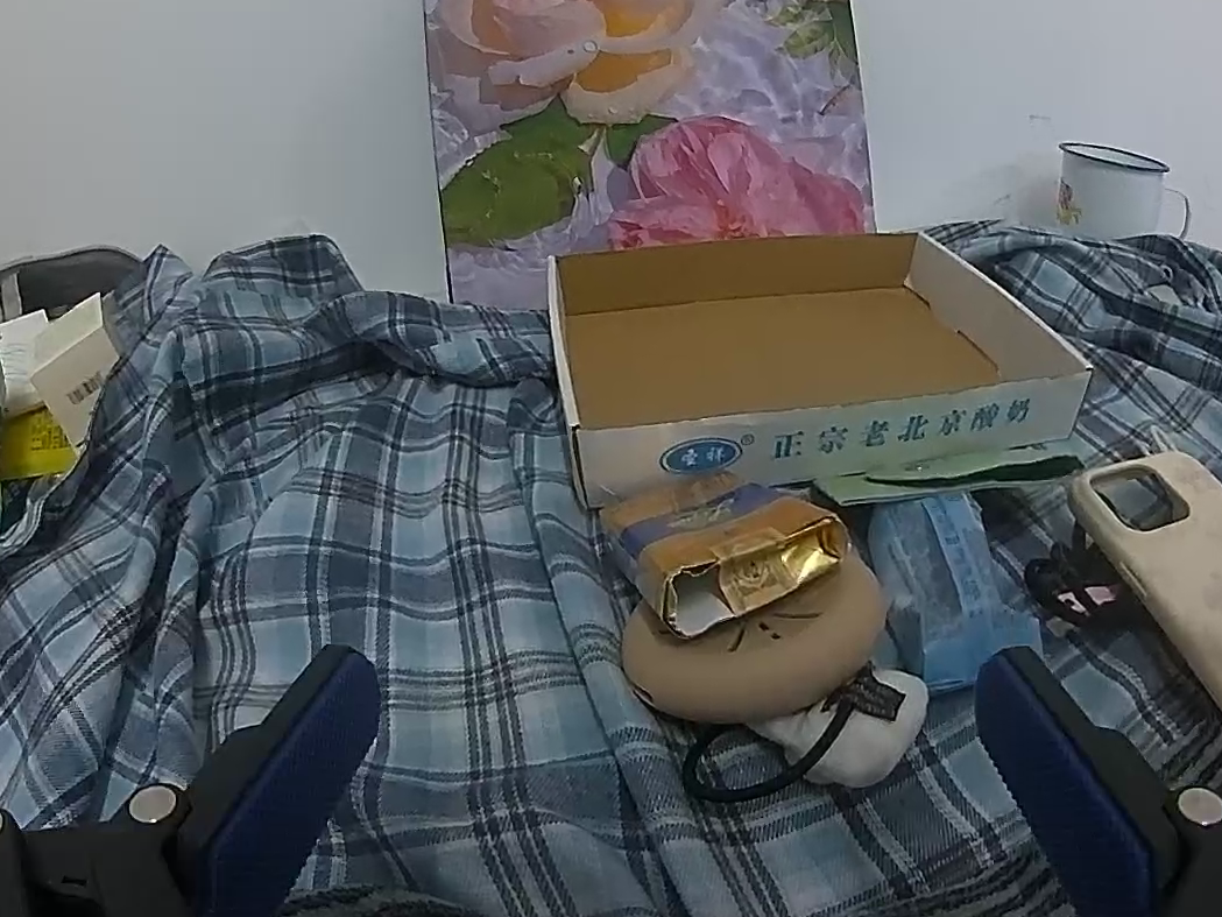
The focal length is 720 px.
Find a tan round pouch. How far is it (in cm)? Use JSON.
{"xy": [781, 658], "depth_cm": 18.4}
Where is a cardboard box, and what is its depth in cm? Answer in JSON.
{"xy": [781, 359], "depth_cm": 37.7}
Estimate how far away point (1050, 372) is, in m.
0.33
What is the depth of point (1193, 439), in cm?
30.9
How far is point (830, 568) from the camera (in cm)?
20.4
